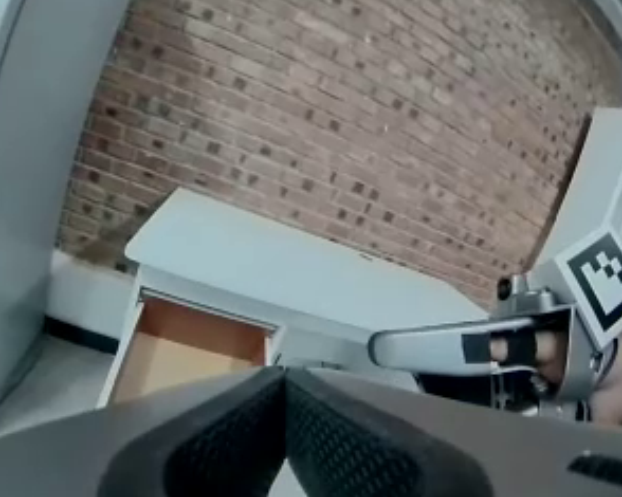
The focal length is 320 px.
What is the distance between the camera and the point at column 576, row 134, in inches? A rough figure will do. 58 inches.
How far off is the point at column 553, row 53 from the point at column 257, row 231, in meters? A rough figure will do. 1.72 meters.
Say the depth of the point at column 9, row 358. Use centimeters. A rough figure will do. 75 centimeters.
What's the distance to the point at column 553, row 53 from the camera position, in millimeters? 1258 millimeters.
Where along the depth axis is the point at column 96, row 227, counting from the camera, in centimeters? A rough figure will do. 101 centimeters.
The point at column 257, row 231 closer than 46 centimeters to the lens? No.
